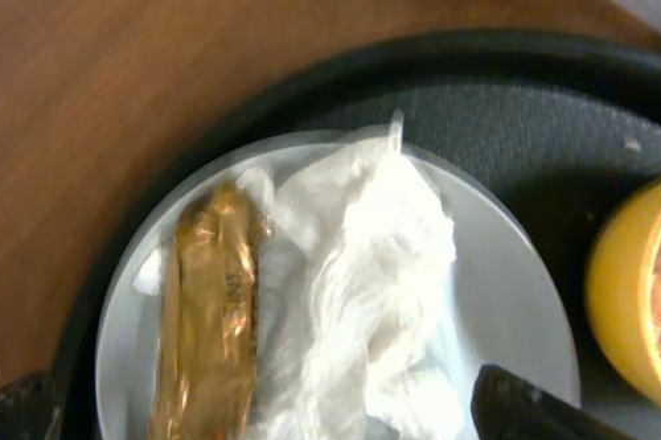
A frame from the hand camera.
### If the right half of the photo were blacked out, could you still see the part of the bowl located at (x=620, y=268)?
no

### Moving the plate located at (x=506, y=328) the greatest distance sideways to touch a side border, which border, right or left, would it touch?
left

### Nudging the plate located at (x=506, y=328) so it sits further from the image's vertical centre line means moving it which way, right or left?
right

